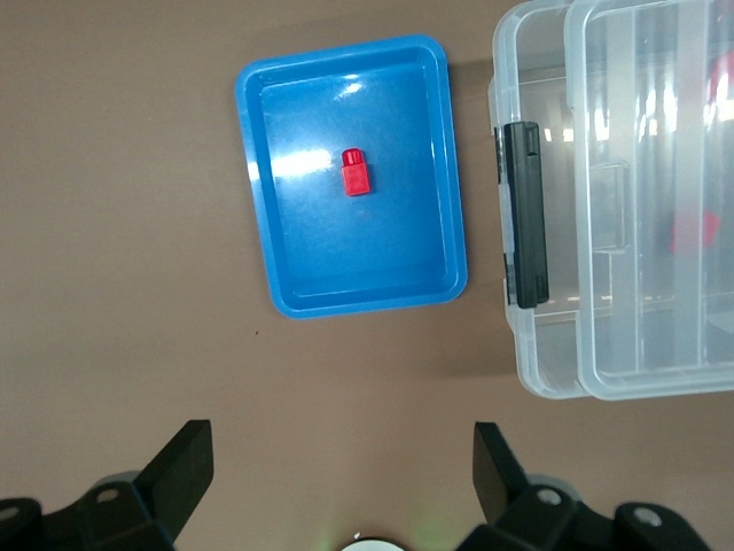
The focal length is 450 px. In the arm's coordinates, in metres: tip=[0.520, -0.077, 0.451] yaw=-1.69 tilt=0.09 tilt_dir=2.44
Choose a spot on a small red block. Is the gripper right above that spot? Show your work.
Small red block: pixel (356, 172)
Going straight down, the gripper lands at: (379, 271)
Offset right in the image: about -0.027 m
Offset up in the image: about 0.132 m
Image right, in the arm's axes = (cos(yaw), sin(yaw)) = (cos(-1.69), sin(-1.69)) = (-0.119, -0.993)
Image up, in the arm's axes = (-sin(yaw), cos(yaw)) = (0.993, -0.119)
Move = offset right * image right + offset up * image up = -0.027 * (-0.119, -0.993) + 0.132 * (0.993, -0.119) = (0.134, 0.011) m
New position = tip + move = (0.520, -0.077) + (0.134, 0.011) = (0.654, -0.066) m
Distance to move = sqrt(0.134^2 + 0.011^2) = 0.134 m
Lined up (within 0.02 m)? 0.134 >= 0.02, so no
